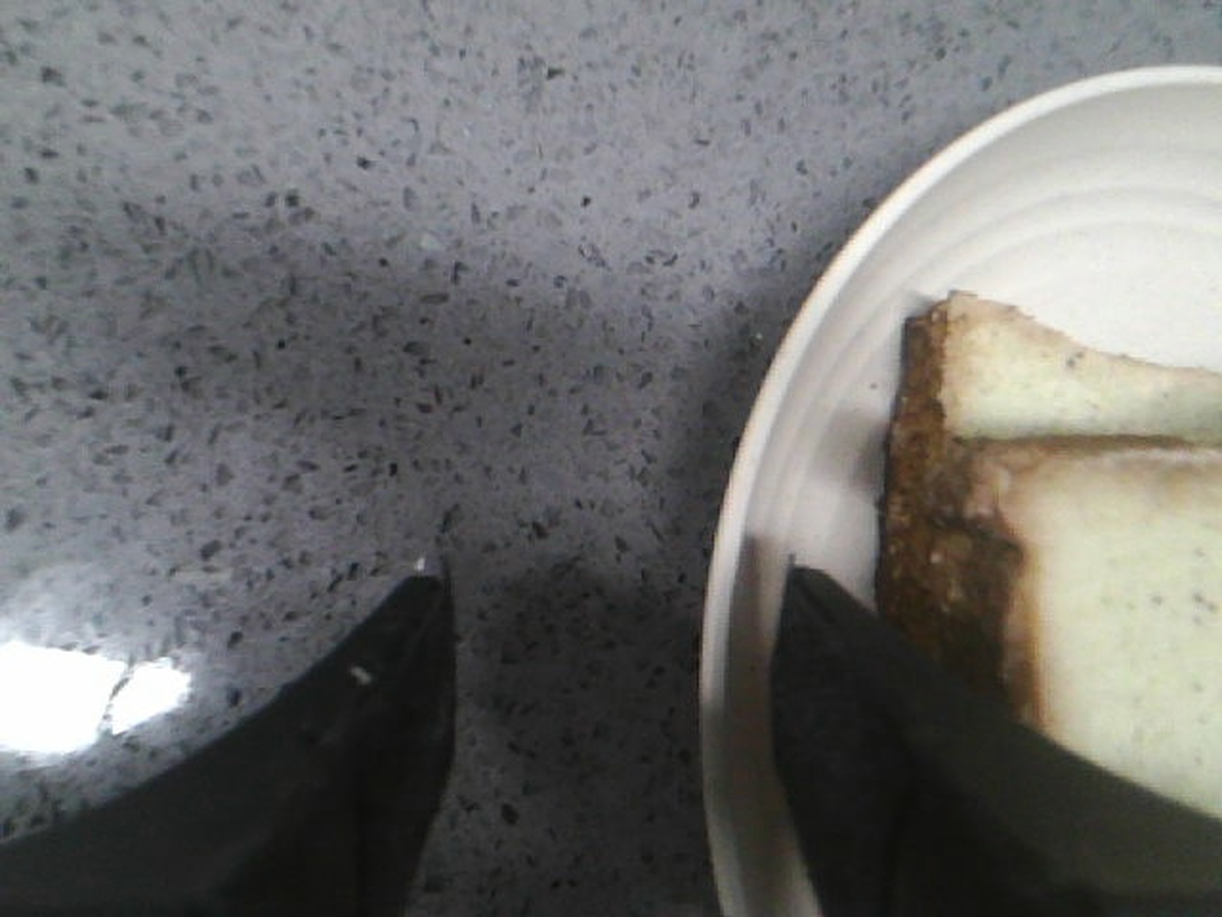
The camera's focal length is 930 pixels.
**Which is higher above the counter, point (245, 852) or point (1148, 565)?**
point (245, 852)

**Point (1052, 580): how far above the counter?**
1.9 inches

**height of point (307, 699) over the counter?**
2.1 inches

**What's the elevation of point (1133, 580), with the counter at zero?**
2.0 inches

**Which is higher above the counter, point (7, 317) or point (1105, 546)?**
point (1105, 546)

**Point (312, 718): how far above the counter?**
2.2 inches

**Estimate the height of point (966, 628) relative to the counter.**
1.4 inches

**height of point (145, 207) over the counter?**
0.0 inches

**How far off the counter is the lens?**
5.7 inches

